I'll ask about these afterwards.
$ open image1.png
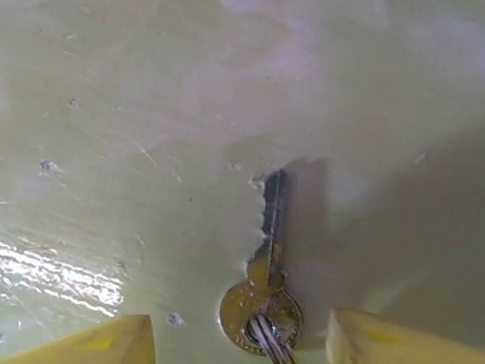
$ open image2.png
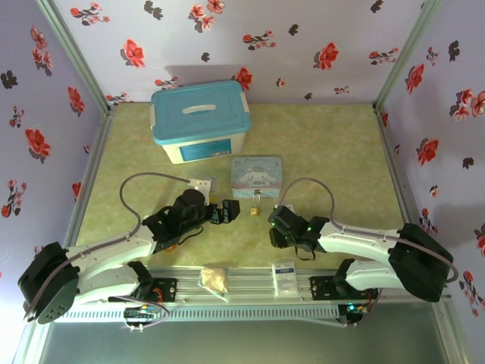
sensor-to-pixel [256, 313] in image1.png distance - 10 cm.
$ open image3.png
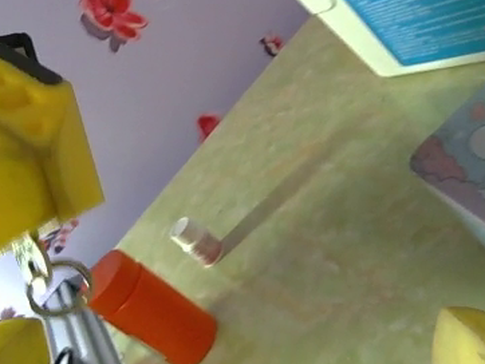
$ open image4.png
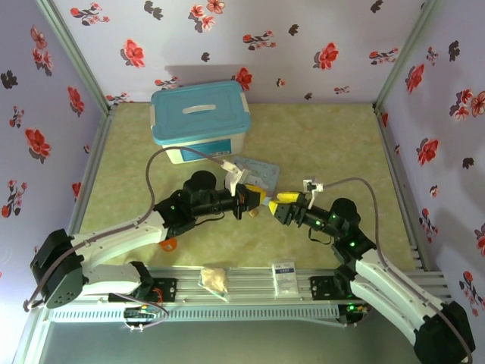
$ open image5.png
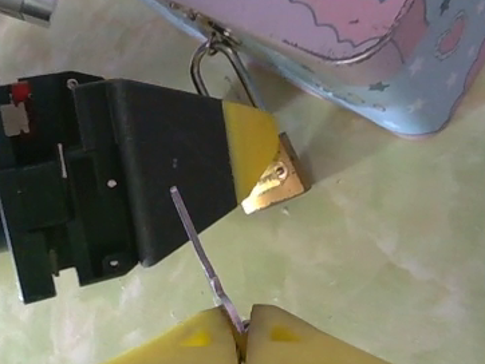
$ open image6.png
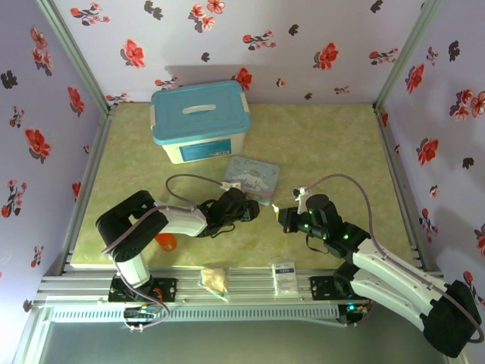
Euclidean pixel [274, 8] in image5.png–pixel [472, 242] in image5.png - 10 cm.
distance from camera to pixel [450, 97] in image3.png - 44 cm.
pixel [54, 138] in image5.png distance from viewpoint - 17 cm.
